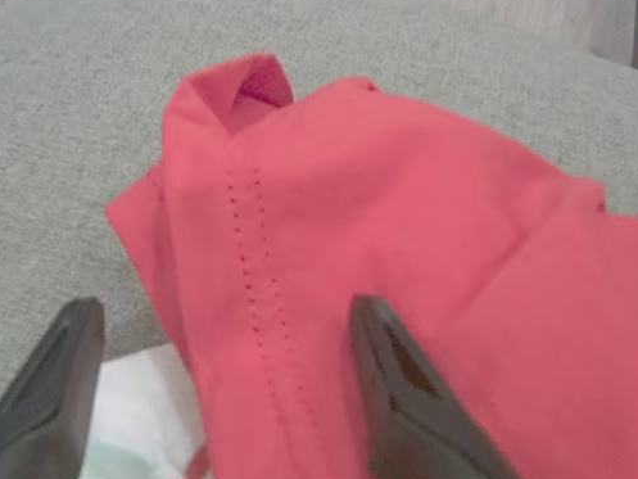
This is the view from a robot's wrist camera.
Input: What's the depth to pixel (34, 301)? Answer in a sentence.
Output: As far as I can tell, pixel (34, 301) is 15.2 centimetres from the camera.
Input: Say the depth of pixel (594, 102). Answer in a sentence.
Output: The camera depth at pixel (594, 102) is 25.0 centimetres.
Input: Which is at less depth: pixel (100, 149) or pixel (399, 69)? Answer in a sentence.
Output: Between pixel (399, 69) and pixel (100, 149), the nearer to the camera turns out to be pixel (100, 149).
